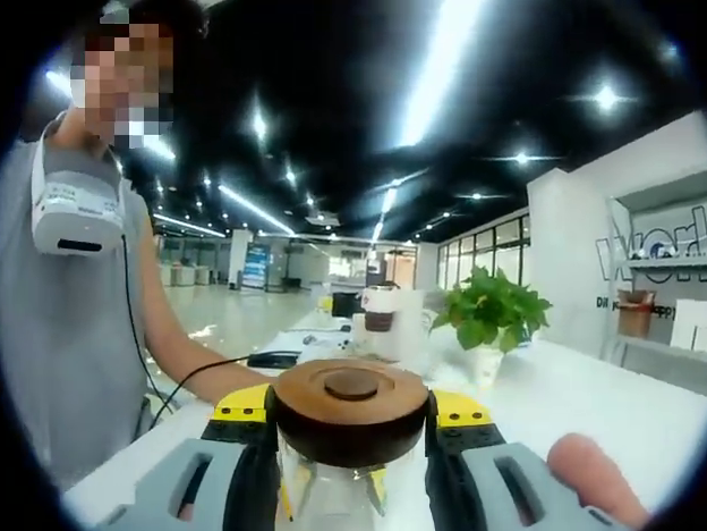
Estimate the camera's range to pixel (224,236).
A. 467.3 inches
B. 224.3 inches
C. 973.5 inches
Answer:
B
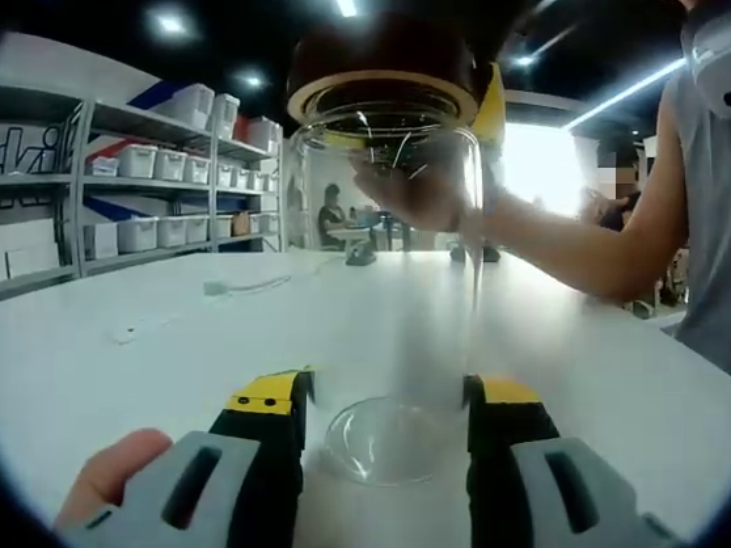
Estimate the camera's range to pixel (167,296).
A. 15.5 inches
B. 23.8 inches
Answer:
A
